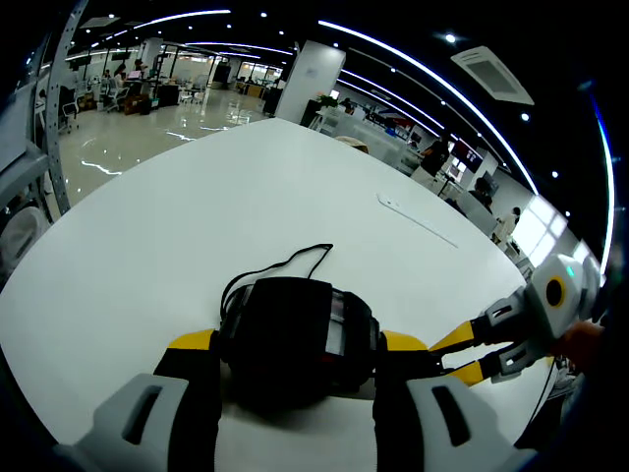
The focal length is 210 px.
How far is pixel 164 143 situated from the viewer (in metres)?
2.00

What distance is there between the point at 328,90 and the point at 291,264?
18.319 feet

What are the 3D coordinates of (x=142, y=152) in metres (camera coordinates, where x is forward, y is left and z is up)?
(1.676, 1.831, 0.991)

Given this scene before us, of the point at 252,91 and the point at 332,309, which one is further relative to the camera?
the point at 252,91

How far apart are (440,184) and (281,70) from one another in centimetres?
528.7

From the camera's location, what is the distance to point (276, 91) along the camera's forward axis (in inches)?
172.97

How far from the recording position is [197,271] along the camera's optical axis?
0.17 m

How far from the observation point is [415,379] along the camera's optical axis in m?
0.06

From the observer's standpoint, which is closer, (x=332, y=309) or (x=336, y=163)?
(x=332, y=309)

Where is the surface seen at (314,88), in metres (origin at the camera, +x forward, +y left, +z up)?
(4.243, -0.262, 3.812)

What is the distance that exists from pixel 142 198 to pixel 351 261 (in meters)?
0.28

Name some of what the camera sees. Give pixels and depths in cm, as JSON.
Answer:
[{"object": "tape measure case", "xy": [290, 315], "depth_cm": 8.8}]

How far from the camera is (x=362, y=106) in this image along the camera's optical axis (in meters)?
5.12

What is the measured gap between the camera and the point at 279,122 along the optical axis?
82.3cm

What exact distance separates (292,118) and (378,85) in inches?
113.83

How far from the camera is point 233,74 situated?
15.422 feet

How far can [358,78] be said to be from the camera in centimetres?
466.2

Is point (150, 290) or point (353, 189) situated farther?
point (353, 189)
